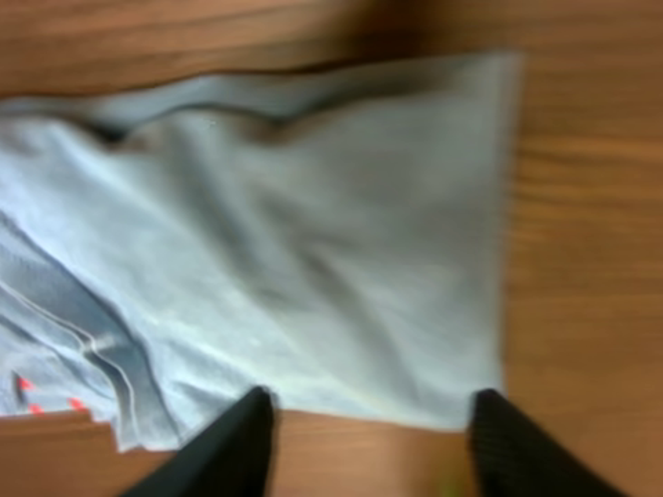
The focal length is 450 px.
Q: is the cloth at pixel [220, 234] more right than the gripper fingers
Format: JSON
A: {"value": false}
Q: Please estimate how far the cloth lies ahead of the gripper tips along its pointing axis. Answer in inches. Format: JSON
A: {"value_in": 4.1}
